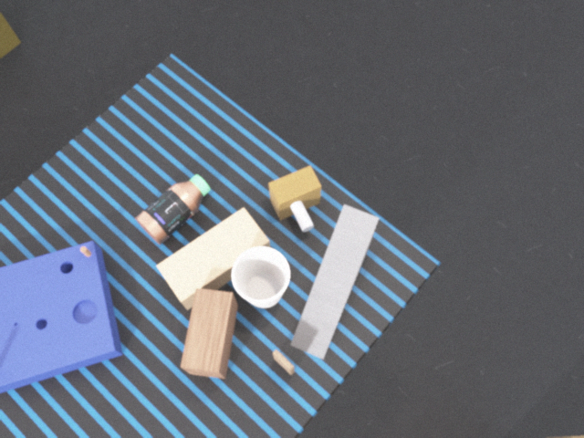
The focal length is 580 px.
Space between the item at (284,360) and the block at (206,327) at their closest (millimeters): 60mm
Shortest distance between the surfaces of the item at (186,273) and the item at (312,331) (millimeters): 77mm
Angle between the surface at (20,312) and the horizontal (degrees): 0 deg
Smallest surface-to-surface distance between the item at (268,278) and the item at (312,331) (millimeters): 33mm
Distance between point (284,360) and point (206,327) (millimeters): 104mm
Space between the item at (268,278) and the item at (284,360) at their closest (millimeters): 58mm
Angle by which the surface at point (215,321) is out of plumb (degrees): 90 deg
